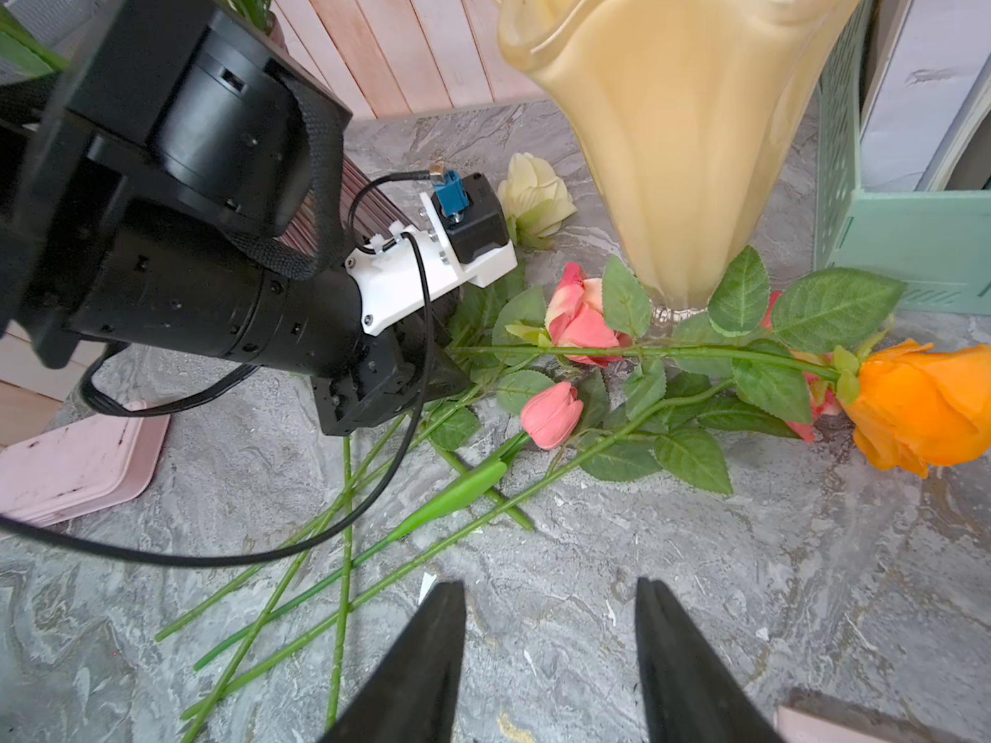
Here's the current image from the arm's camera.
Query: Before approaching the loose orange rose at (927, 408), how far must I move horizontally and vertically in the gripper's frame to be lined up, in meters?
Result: The gripper should go 0.176m to the right and 0.020m down.
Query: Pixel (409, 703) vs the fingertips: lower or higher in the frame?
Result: Pixel (409, 703) is lower in the frame.
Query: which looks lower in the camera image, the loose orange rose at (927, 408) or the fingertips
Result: In the camera image, the fingertips appear lower than the loose orange rose at (927, 408).
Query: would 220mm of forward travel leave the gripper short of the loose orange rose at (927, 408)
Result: no
